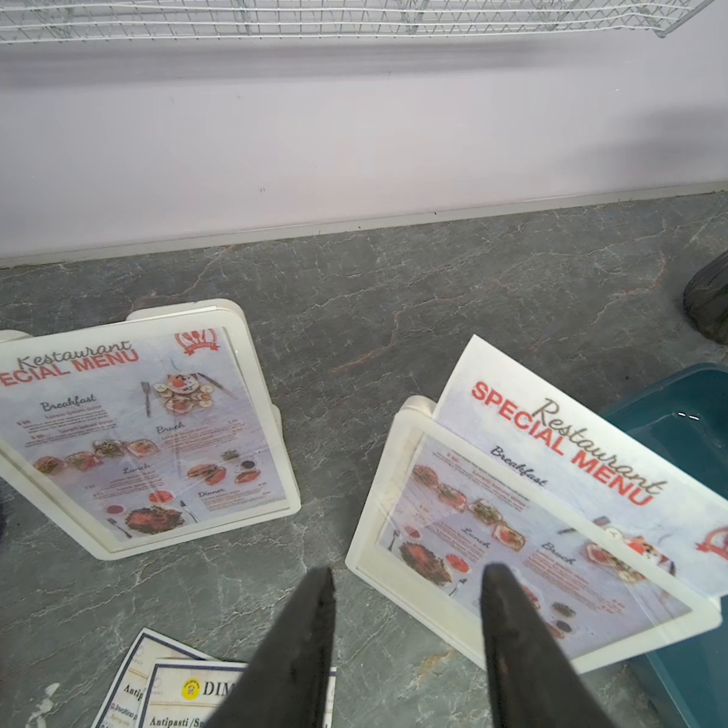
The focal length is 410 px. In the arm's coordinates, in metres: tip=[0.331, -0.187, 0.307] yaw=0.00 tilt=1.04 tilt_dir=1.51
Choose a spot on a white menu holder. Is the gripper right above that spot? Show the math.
White menu holder: at (380, 486)
Spot straight below the gripper: (363, 622)
Error right in the picture ≈ 0.004 m
Error up in the picture ≈ 0.065 m
Picture right, in the arm's axes = (cos(yaw), sin(yaw)) = (cos(0.00), sin(0.00)) = (1.000, 0.000)
Picture up, in the arm's axes = (-sin(yaw), cos(yaw)) = (0.000, 1.000)
Move = error right × picture right + error up × picture up = 0.004 × (1.000, 0.000) + 0.065 × (0.000, 1.000) = (0.004, 0.065) m
New position = tip + move = (0.331, -0.187) + (0.004, 0.065) = (0.335, -0.122) m
Length of the move = √(0.004² + 0.065²) = 0.065 m
Lined up (within 0.02 m)? 0.065 ≥ 0.02, so no
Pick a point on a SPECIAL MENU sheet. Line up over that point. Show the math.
SPECIAL MENU sheet: at (556, 428)
Spot straight below the gripper: (363, 622)
Error right in the picture ≈ 0.070 m
Error up in the picture ≈ 0.059 m
Picture right, in the arm's axes = (cos(yaw), sin(yaw)) = (cos(0.00), sin(0.00)) = (1.000, 0.000)
Picture up, in the arm's axes = (-sin(yaw), cos(yaw)) = (0.000, 1.000)
Move = error right × picture right + error up × picture up = 0.070 × (1.000, 0.000) + 0.059 × (0.000, 1.000) = (0.070, 0.059) m
New position = tip + move = (0.331, -0.187) + (0.070, 0.059) = (0.401, -0.128) m
Length of the move = √(0.070² + 0.059²) = 0.092 m
Lined up to begin with (within 0.02 m)? 0.092 ≥ 0.02, so no
